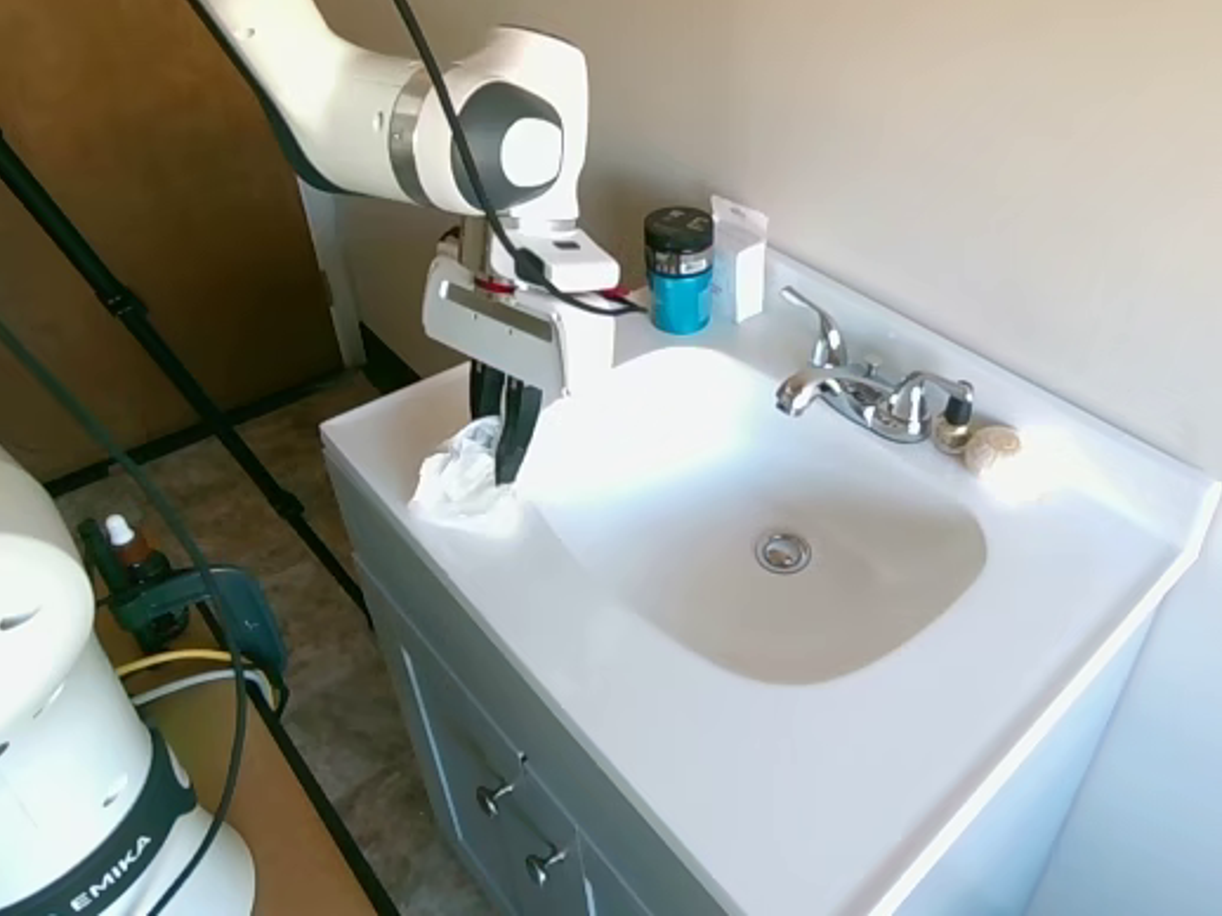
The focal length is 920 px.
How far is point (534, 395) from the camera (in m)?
0.722
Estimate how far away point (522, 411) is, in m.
0.721
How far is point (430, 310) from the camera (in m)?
0.771
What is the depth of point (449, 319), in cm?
75.4
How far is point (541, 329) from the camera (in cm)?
68.2
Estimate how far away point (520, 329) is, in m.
0.694
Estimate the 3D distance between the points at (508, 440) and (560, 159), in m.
0.231
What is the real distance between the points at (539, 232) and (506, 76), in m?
0.118
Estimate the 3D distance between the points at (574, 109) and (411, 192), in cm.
13.8
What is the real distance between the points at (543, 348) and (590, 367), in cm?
3.9
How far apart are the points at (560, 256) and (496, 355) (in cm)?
10.9
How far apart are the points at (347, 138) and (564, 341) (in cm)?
19.2
